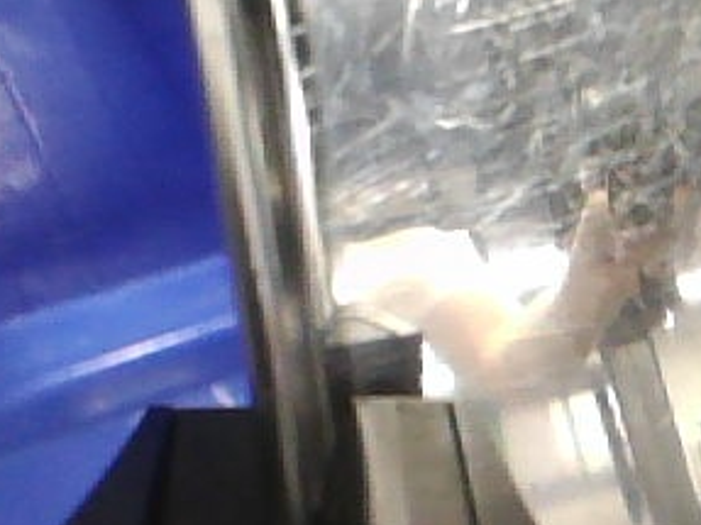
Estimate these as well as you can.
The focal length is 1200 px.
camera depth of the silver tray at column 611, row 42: 0.149 metres
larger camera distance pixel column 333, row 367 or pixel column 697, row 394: pixel column 697, row 394
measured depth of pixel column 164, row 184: 0.487 metres
